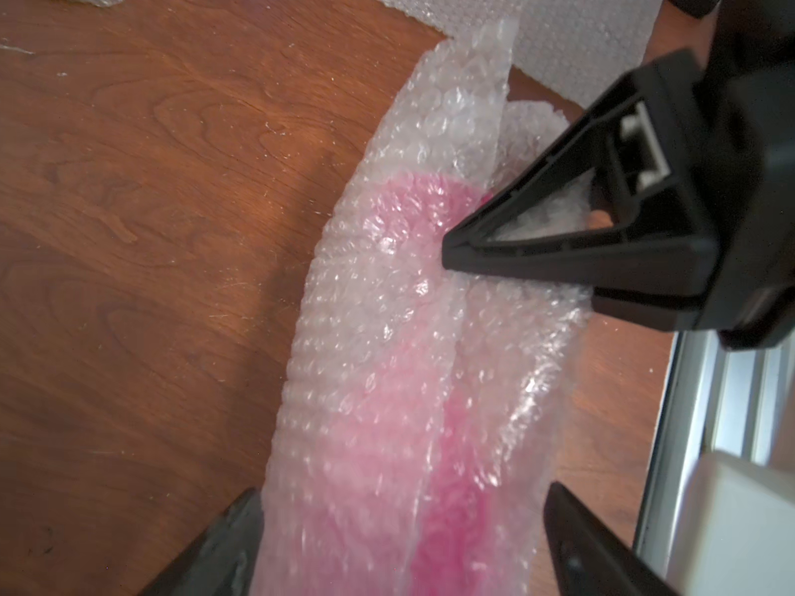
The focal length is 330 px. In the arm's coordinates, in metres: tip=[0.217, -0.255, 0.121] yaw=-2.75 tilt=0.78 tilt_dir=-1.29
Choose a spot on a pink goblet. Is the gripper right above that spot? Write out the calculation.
Pink goblet: pixel (390, 361)
Going straight down, the gripper lands at: (388, 454)
Offset right in the picture ~ -0.005 m
Offset up in the picture ~ 0.039 m
Picture right, in the arm's axes = (cos(yaw), sin(yaw)) = (cos(-2.75), sin(-2.75)) = (-0.924, -0.382)
Picture up, in the arm's axes = (-sin(yaw), cos(yaw)) = (0.382, -0.924)
Move = offset right * picture right + offset up * picture up = -0.005 * (-0.924, -0.382) + 0.039 * (0.382, -0.924) = (0.020, -0.034) m
New position = tip + move = (0.217, -0.255) + (0.020, -0.034) = (0.237, -0.289) m
Distance to move = sqrt(0.020**2 + (-0.034)**2) = 0.039 m
Lined up (within 0.02 m)? 0.039 >= 0.02, so no
